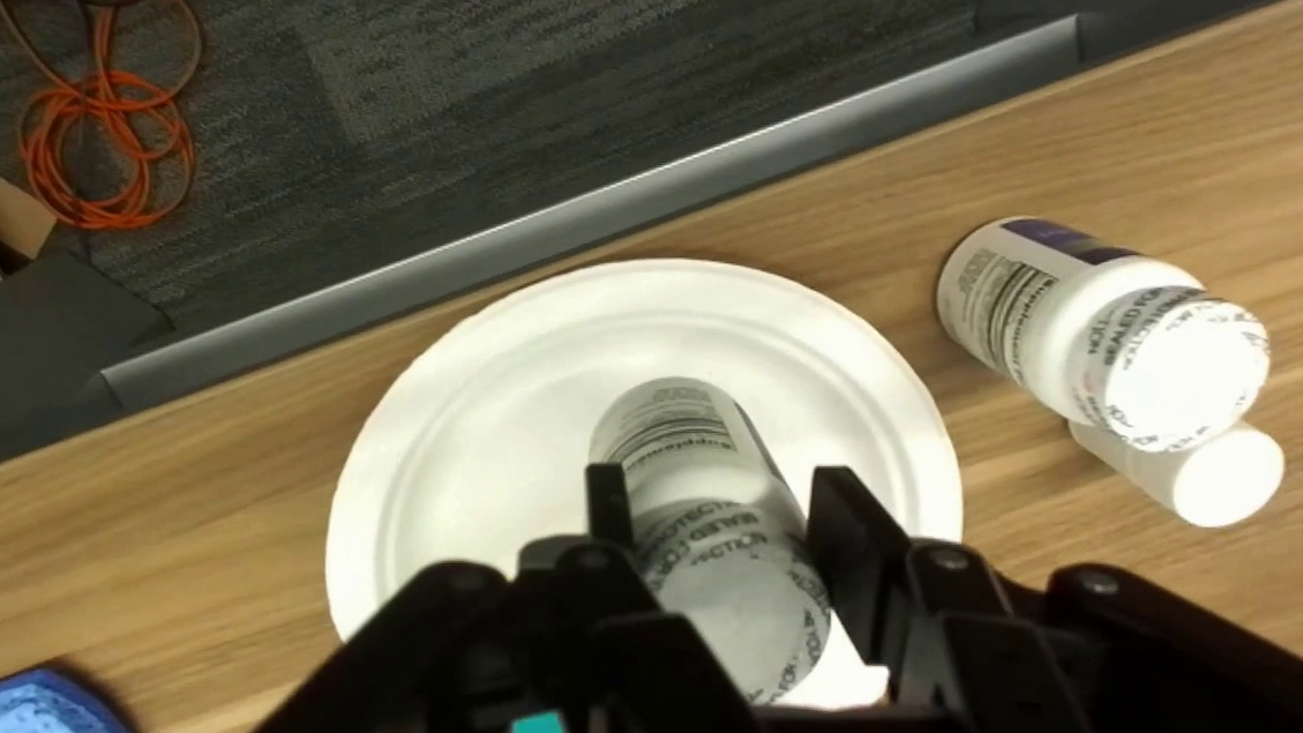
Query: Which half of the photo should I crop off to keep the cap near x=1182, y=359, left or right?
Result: left
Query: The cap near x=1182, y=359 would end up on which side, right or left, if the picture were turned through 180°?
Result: left
